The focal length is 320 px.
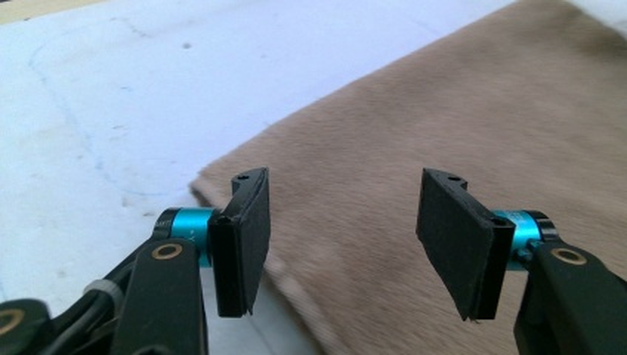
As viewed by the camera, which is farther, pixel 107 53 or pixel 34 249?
pixel 107 53

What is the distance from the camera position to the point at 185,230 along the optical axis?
7.8cm

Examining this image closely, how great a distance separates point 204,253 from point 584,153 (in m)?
0.234

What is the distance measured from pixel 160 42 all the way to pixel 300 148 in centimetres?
15.0

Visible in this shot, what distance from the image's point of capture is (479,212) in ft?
0.253

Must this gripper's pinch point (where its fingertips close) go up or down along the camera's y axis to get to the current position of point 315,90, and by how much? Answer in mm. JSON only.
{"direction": "up", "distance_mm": 68}

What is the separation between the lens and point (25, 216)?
0.150 meters

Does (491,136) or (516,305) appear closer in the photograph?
(516,305)

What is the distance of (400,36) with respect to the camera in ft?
0.911

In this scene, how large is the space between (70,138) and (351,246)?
0.166m

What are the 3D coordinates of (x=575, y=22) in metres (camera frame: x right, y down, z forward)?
(0.231, -0.136, 0.281)

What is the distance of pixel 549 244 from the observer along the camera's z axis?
68 mm

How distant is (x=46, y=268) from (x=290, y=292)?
10.5 centimetres

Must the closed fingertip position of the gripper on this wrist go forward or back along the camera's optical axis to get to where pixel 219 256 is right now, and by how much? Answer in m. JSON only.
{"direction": "back", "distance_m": 0.040}

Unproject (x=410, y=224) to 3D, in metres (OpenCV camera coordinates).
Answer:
(0.049, 0.023, 0.161)

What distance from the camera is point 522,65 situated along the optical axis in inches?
9.80

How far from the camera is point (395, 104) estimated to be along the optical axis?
206mm

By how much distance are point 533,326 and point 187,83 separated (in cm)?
21.9

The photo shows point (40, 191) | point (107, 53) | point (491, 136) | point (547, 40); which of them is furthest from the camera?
point (547, 40)

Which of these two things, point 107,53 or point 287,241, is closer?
point 287,241

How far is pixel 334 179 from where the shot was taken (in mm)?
174

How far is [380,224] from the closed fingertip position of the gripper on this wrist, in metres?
0.056

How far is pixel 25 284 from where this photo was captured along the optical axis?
133 mm

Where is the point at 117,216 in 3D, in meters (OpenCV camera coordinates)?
(-0.095, 0.019, 0.154)

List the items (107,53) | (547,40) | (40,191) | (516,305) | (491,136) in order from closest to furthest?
(516,305) → (40,191) → (491,136) → (107,53) → (547,40)

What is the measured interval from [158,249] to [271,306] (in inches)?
3.14

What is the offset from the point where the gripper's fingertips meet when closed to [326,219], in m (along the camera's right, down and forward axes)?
(-0.003, 0.014, 0.048)
